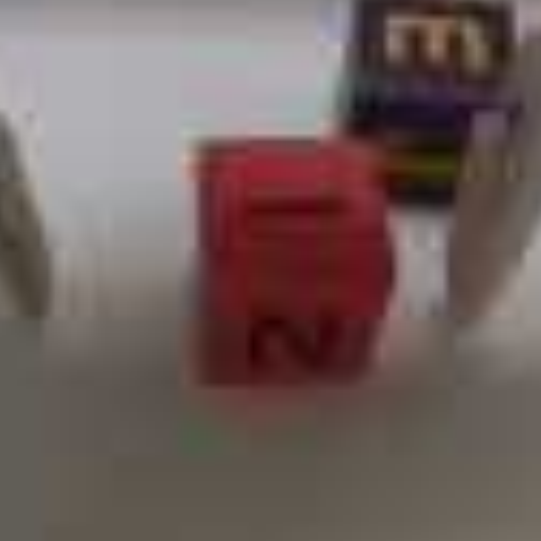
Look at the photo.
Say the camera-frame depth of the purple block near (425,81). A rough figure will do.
7 in
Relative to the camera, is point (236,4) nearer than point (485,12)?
nope
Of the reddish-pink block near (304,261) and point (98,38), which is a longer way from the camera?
point (98,38)
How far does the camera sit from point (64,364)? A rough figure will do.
7 in
